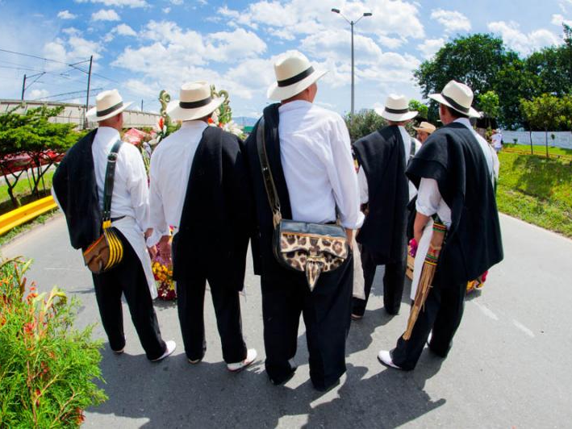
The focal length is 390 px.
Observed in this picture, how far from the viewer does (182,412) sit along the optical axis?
8.48 feet

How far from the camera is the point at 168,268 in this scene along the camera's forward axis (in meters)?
4.00

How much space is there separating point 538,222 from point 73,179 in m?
8.46

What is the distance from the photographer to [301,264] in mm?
2238

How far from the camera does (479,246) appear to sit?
104 inches

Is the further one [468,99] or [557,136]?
[557,136]

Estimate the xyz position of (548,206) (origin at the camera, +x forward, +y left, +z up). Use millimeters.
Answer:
(9014, -5998, 176)

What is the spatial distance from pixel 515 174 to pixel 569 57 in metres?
33.2

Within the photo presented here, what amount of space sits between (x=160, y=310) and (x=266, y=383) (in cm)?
162

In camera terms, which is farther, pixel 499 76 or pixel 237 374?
pixel 499 76

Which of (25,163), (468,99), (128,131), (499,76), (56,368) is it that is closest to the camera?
(56,368)

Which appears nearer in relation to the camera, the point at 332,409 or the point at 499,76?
the point at 332,409

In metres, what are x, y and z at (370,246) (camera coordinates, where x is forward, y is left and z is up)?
(3.41, -0.73, -0.28)

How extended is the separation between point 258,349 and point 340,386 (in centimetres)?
78

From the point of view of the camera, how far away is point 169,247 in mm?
3015

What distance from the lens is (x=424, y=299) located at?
2.77m

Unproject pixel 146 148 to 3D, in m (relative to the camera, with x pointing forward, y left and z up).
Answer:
(5.57, 1.98, 0.93)

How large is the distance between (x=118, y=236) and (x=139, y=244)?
157mm

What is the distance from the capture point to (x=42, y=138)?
8.56 meters

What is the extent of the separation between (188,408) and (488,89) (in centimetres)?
4674

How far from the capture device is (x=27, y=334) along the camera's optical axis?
1.64m

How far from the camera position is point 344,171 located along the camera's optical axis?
2.36m

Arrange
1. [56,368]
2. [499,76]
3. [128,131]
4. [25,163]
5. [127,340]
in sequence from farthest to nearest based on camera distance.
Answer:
[499,76] > [25,163] > [128,131] > [127,340] > [56,368]
